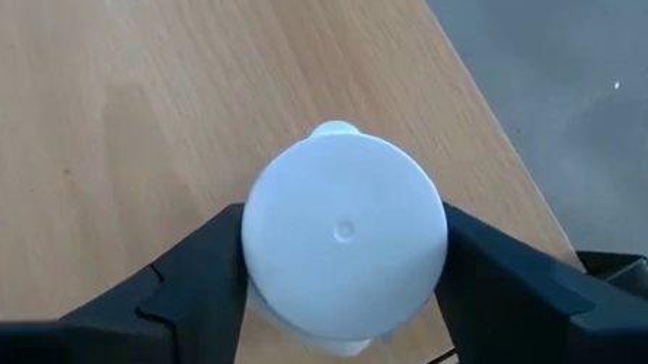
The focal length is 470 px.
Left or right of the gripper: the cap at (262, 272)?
left
